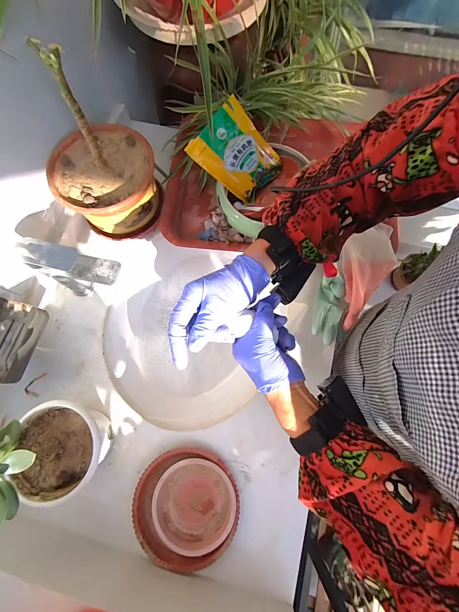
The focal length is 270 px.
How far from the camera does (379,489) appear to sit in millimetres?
266

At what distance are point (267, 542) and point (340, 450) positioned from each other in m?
0.310

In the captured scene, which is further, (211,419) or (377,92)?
(377,92)

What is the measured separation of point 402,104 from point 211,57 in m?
0.396

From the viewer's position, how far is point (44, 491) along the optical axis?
397mm

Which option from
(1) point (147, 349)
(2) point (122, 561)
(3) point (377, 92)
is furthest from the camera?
(3) point (377, 92)

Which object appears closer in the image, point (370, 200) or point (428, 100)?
point (428, 100)

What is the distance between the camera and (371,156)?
291 millimetres

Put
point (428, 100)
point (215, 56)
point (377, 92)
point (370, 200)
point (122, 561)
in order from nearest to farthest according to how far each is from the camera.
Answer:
1. point (428, 100)
2. point (370, 200)
3. point (122, 561)
4. point (215, 56)
5. point (377, 92)

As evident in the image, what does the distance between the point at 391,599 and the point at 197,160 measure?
625mm

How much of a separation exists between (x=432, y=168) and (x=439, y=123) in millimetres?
37

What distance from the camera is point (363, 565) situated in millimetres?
253

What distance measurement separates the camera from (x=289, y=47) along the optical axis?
668mm

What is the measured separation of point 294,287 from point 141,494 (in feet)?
1.406

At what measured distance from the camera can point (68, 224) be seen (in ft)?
1.885

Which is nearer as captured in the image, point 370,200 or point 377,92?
point 370,200

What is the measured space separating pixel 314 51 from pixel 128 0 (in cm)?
39.7

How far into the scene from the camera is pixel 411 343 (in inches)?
10.92

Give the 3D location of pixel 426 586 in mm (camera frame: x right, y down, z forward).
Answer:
(163, 233, 224)

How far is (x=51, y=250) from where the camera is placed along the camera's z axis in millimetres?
411

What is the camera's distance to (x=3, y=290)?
1.562ft

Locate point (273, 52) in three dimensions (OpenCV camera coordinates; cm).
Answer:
(11.3, -64.8, 69.2)

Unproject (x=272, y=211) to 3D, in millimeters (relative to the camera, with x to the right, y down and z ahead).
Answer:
(52, -117, 332)
